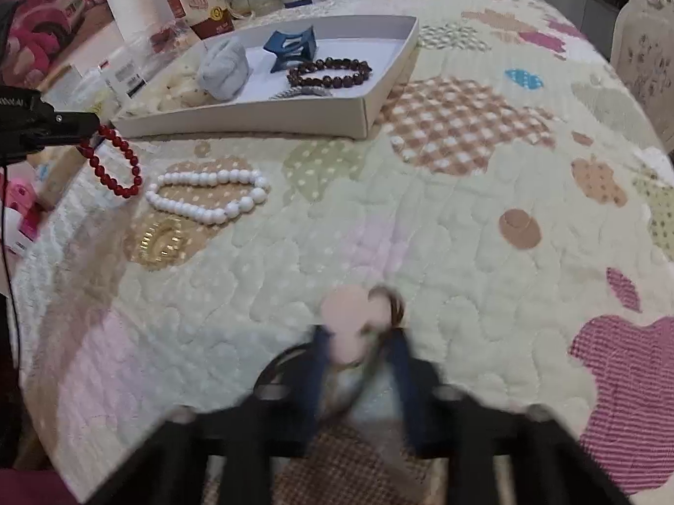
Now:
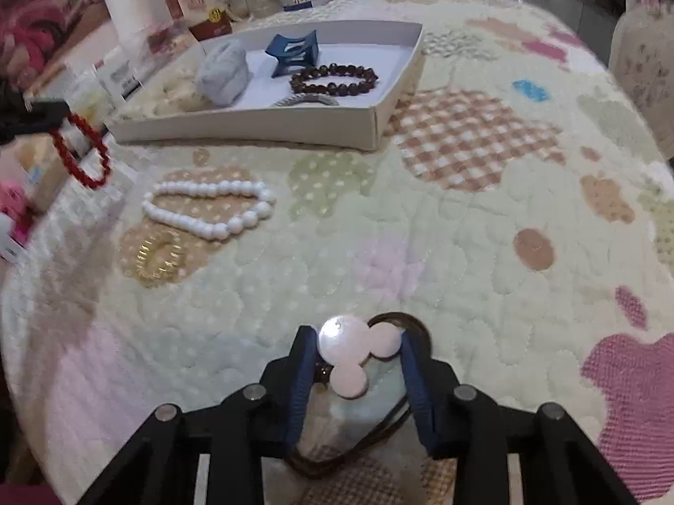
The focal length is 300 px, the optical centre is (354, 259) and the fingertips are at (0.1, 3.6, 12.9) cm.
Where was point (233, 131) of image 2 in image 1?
[233, 123]
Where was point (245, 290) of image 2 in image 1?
[240, 270]
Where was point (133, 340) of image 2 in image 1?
[137, 322]
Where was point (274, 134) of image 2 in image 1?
[270, 126]
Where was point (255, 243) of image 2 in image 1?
[250, 226]
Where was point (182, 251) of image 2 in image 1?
[183, 236]
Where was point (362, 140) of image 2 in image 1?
[353, 129]
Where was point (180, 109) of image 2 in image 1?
[183, 104]
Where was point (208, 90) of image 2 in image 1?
[209, 86]
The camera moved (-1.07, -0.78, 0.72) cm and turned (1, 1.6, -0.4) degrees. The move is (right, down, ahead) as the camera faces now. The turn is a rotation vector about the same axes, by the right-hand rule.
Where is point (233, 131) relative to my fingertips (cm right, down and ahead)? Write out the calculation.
Match in image 1: (233, 123)
Lens distortion: too large to triangulate
Estimated depth ≈ 20.3 cm
Right of the camera ≈ -9.3 cm
Down from the camera ≈ -9.9 cm
From the fingertips = (right, down, depth) − fingertips = (-9.3, -9.9, 20.3) − (0.1, 3.6, 12.9) = (-9.4, -13.5, 7.4) cm
Between the fingers? no
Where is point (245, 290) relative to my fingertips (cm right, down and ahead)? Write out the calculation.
Match in image 1: (240, 270)
Lens distortion: small
With the camera's turn undone = (240, 270) rotated by (-1, -1.6, 0.4) degrees = (230, 275)
Disparity in x = 230 − 245 = -15 px
Pixels from centre = 230 − 354 = -124 px
Depth = (focal length × move right − pixels from centre × move ahead) / disparity = (300 × (-1.07) − (-124) × 0.72) / (-15) = (-321 − (-89.28)) / (-15) = -231.72 / (-15) = 15.4 cm
Right of the camera ≈ -5.9 cm
Down from the camera ≈ 1.7 cm
From the fingertips = (right, down, depth) − fingertips = (-5.9, 1.7, 15.4) − (0.1, 3.6, 12.9) = (-6.0, -1.9, 2.5) cm
Between the fingers? no
